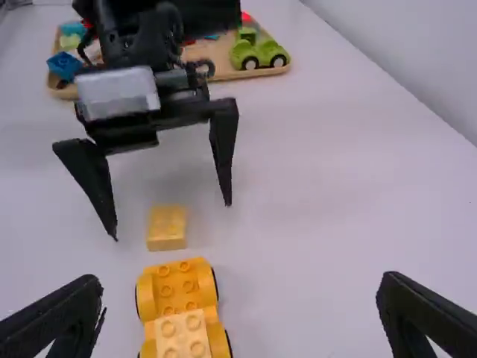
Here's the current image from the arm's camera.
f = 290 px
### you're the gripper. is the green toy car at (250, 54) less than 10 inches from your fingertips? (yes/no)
no

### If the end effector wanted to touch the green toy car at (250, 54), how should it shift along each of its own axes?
right 0.6 inches, up 2.1 inches and forward 17.1 inches

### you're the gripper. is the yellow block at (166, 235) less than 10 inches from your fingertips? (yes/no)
yes

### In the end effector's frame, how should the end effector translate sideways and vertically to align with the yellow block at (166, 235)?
left 2.6 inches and down 3.2 inches

